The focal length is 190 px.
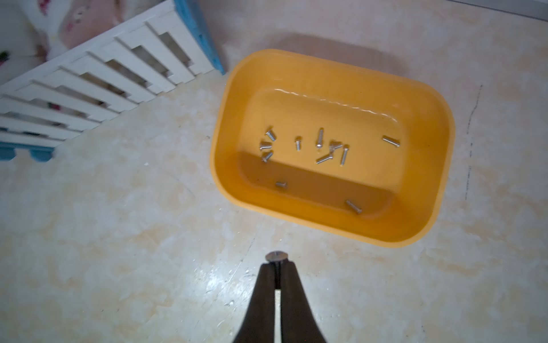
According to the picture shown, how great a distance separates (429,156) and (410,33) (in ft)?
0.563

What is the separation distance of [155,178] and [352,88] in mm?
293

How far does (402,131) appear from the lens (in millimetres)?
258

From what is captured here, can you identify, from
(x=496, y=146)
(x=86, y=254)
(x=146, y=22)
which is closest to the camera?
(x=146, y=22)

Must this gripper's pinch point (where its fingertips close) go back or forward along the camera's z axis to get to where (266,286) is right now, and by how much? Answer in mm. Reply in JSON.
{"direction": "back", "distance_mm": 17}

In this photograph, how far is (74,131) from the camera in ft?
0.910

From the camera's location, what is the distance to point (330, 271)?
263 millimetres

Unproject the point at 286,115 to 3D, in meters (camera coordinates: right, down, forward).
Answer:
(0.016, -0.070, 0.269)

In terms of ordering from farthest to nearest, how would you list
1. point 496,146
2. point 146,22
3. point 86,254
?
point 86,254 → point 496,146 → point 146,22

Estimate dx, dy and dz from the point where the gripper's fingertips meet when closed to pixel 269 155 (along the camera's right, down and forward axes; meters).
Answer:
(-0.007, -0.068, 0.170)

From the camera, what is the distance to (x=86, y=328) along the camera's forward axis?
28.0cm

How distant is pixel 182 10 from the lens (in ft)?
0.614

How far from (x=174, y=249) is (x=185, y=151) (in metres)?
0.132

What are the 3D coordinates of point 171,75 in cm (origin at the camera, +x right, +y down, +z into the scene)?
(-14.0, -11.8, 26.0)

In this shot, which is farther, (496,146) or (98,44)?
(496,146)

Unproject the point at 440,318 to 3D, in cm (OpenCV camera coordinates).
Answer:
(21.8, 18.4, 25.3)

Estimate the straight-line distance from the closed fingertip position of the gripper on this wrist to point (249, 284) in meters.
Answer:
0.203

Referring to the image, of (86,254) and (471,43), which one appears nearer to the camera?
(471,43)

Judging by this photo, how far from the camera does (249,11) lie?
28.2 centimetres

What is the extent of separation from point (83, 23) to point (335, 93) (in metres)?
0.279

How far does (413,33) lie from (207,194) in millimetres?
359

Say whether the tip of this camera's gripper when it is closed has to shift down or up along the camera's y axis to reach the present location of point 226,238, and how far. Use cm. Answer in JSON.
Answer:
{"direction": "down", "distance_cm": 4.1}

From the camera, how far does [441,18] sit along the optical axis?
26.6 centimetres

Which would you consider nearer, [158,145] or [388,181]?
[388,181]

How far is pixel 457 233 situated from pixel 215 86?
0.383m

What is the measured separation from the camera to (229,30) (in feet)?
0.927

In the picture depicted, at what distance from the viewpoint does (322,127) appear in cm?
26.6
